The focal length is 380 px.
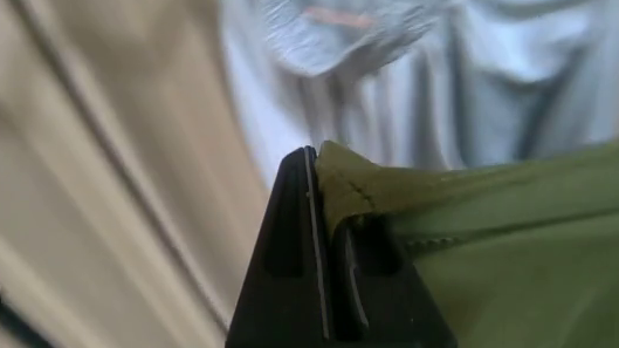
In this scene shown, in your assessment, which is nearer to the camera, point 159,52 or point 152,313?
point 159,52

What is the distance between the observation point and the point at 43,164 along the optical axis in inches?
21.63

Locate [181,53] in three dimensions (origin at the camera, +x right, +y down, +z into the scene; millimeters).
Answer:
(-189, -179, 554)

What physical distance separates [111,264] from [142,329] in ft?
0.722

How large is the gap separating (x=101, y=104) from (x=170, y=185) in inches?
7.18

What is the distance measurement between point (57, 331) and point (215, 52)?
61.1cm

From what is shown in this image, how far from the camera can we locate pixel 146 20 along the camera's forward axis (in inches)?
20.36

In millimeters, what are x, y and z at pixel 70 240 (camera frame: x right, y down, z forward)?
(-427, 119, 652)

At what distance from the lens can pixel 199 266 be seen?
2.491 ft

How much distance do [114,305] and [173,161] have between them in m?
0.356

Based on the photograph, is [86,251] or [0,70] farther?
[86,251]

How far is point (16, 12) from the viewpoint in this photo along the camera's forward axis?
0.438m

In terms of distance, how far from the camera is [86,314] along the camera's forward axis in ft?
2.388

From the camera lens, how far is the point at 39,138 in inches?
20.62

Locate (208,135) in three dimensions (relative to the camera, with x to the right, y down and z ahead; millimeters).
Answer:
(-171, -66, 639)

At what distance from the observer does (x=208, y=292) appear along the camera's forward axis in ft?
2.615

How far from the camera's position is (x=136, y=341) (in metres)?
0.831

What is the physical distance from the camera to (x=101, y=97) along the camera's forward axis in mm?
541

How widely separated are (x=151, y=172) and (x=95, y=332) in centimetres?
39.3

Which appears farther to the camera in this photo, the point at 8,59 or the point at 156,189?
the point at 156,189

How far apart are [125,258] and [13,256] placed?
176mm
